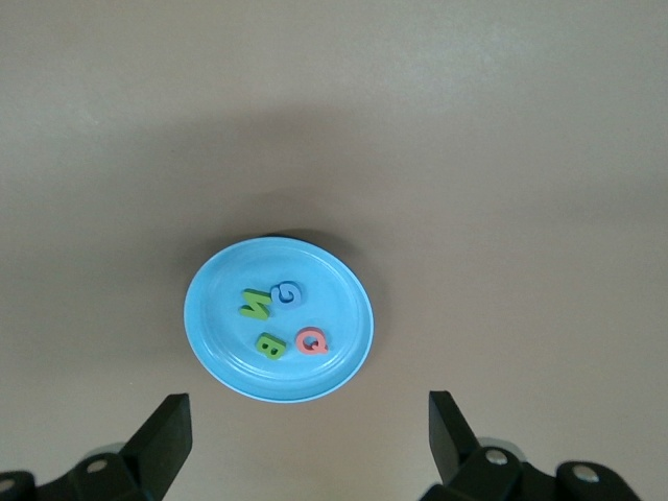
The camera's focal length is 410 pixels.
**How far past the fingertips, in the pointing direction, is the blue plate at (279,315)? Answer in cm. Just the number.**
27.6

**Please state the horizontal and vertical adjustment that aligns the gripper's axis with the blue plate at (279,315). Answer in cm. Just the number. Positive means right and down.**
[-4.9, 4.2]

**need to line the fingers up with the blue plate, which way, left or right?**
left

